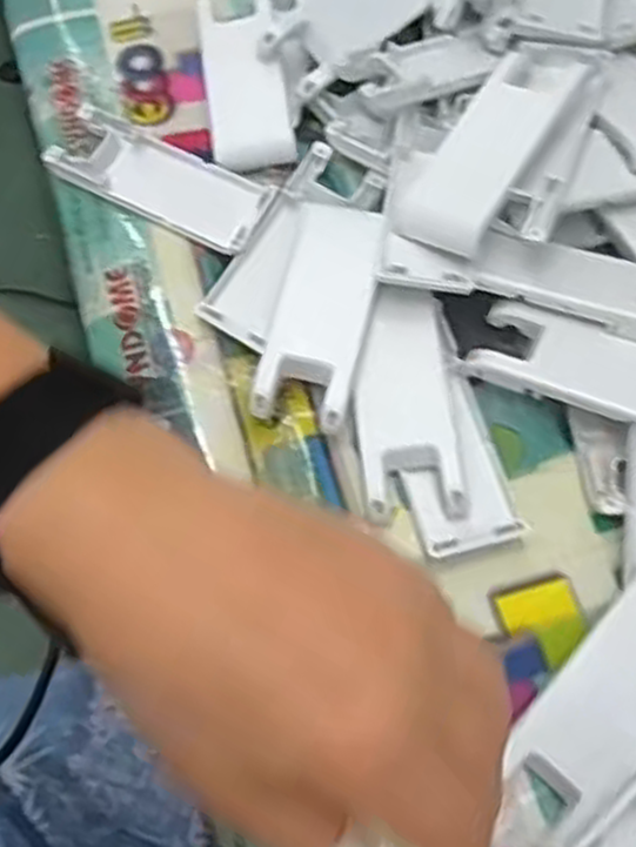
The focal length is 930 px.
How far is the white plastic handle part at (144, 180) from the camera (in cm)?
43.5
